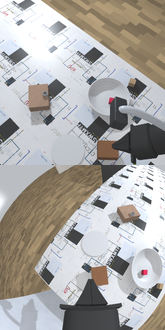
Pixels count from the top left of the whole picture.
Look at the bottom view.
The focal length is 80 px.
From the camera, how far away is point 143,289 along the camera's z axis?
0.651 ft

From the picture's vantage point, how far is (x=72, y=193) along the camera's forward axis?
1.297m

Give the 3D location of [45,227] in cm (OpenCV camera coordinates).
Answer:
(-59.3, -32.3, 118.0)

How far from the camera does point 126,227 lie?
0.275 metres

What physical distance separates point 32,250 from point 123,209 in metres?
1.299

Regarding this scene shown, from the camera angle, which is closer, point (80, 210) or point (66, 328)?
point (66, 328)

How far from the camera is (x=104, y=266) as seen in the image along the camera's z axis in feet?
0.724

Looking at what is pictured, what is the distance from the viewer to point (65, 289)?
262 mm

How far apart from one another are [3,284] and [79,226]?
2.328m

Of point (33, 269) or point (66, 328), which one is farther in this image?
point (33, 269)

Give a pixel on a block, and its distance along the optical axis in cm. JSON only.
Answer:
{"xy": [99, 275], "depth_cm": 21.6}

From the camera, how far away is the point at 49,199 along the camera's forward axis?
4.616 ft

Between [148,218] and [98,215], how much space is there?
0.771 feet

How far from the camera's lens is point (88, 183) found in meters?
1.306

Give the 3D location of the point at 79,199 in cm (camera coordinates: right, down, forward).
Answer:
(-5.3, -79.8, 119.0)

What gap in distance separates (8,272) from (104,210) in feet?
6.729

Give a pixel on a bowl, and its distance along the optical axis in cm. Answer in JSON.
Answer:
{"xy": [148, 263], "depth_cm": 21.5}

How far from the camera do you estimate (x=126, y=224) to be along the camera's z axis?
277mm

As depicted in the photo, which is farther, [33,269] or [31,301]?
[33,269]

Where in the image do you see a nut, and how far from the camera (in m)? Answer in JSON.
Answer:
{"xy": [132, 213], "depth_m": 0.246}

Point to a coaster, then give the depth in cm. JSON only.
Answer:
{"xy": [95, 243], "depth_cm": 28.1}
